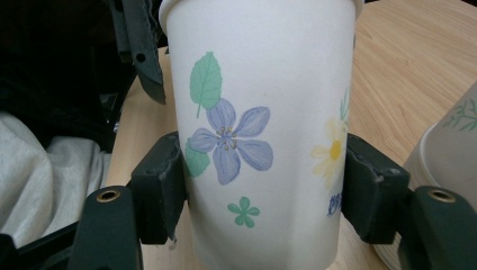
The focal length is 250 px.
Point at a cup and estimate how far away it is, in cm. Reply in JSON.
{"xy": [259, 84], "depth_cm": 5.9}
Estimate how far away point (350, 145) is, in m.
0.081
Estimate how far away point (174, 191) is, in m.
0.073
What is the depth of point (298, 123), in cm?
6.2
